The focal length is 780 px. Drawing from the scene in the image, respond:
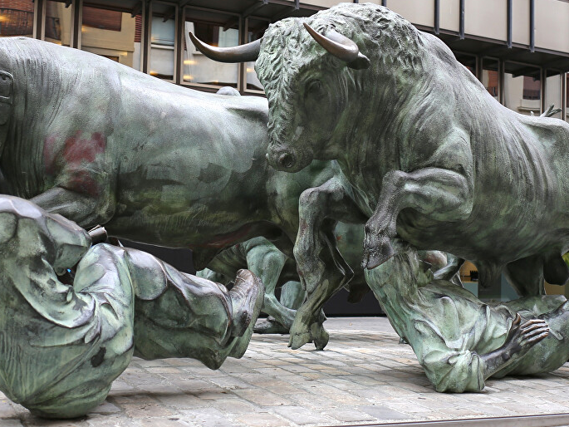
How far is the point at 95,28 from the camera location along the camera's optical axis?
13581mm

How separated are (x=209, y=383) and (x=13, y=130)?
156cm

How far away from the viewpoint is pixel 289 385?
3737mm

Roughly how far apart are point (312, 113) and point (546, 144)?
1573mm

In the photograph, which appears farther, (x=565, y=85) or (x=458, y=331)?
(x=565, y=85)

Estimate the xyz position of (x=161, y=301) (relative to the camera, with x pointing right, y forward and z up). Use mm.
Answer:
(-474, 2958, -339)

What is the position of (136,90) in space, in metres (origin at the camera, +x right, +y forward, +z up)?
(-0.78, 4.05, 0.65)

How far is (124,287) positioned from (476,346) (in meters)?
1.96

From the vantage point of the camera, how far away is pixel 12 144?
3.73 meters

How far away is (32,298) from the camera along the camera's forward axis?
2318 millimetres

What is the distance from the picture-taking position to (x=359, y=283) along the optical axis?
6168mm

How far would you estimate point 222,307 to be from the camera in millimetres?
3124

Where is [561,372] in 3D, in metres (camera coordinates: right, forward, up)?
(1.62, 4.75, -0.94)

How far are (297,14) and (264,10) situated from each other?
84 cm

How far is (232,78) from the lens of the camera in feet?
48.2

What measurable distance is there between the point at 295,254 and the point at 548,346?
1420 mm

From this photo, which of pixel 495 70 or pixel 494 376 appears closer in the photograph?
pixel 494 376

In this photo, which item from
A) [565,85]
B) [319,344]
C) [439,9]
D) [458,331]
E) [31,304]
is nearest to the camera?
[31,304]

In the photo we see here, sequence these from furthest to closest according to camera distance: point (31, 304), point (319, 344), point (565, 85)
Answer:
1. point (565, 85)
2. point (319, 344)
3. point (31, 304)

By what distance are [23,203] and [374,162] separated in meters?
2.02

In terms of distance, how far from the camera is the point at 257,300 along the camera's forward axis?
11.1 feet

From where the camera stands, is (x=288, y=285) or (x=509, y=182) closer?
(x=509, y=182)

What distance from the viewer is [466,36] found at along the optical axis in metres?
16.2
